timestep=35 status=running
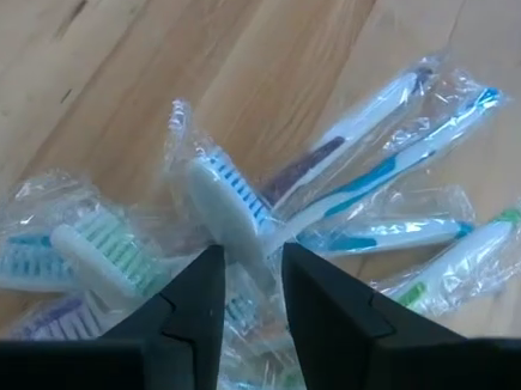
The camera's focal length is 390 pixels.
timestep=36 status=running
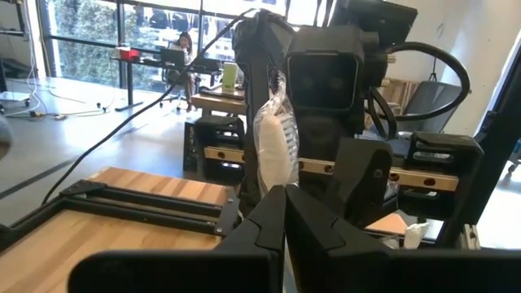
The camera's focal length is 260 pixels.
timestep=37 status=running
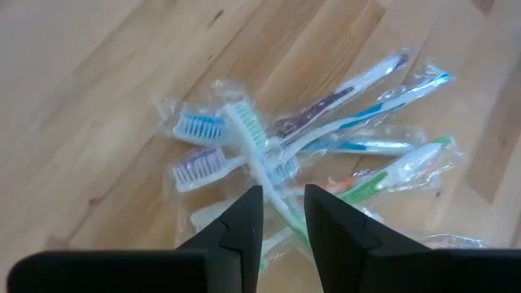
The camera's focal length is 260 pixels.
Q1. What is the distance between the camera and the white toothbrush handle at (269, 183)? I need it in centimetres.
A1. 15.7

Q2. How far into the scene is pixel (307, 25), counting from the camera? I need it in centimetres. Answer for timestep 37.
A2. 19.0

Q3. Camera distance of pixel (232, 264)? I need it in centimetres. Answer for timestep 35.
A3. 11.9

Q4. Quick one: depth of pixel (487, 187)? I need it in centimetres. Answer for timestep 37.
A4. 22.8

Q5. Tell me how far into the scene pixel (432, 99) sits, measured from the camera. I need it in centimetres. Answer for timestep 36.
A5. 232.4

